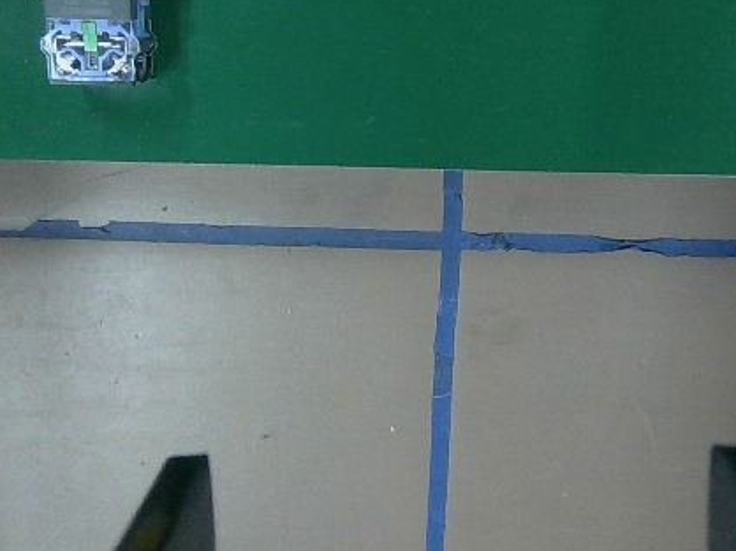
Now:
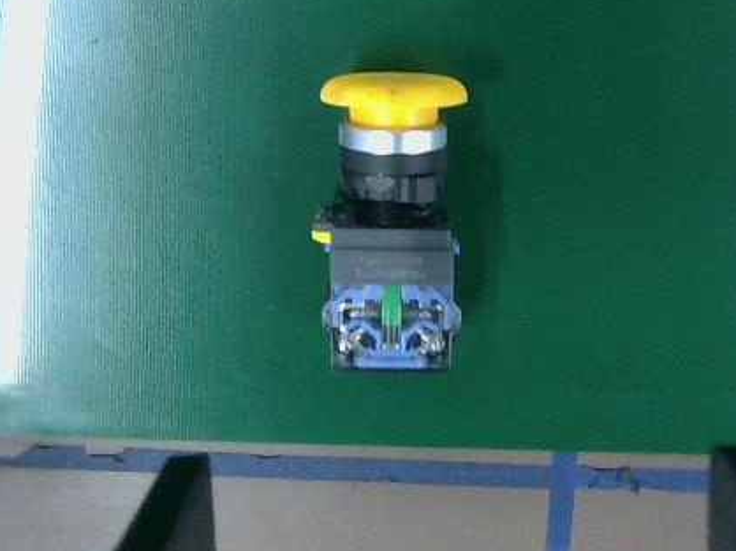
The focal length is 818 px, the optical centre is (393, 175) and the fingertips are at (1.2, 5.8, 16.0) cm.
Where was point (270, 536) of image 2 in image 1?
[226, 291]
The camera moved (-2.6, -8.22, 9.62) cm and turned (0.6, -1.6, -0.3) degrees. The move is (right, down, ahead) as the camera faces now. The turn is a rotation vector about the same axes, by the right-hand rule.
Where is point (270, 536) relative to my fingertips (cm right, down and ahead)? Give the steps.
Match in image 1: (226, 291)
Lens distortion: small
Without the rotation = (226, 291) rotated by (-0.6, 1.6, 0.3) degrees = (249, 298)
Shift in y = 298 - 536 = -238 px
Pixels from centre = 298 - 175 = 123 px
Depth = (focal length × move down - pixels from centre × move ahead) / shift = (818 × (-8.22) - 123 × 9.62) / (-238) = (-6723.96 - 1183.26) / (-238) = -7907.22 / (-238) = 33.2 cm
Right of the camera = (x - centre x) × depth / focal length = (270 - 393) × 33.2 / 818 = -5.0 cm
Down from the camera = (y - centre y) × depth / focal length = (536 - 175) × 33.2 / 818 = 14.7 cm
Offset = (right, down, depth) - fingertips = (-5.0, 14.7, 33.2) - (1.2, 5.8, 16.0) = (-6.2, 8.9, 17.2) cm
Between the fingers? no
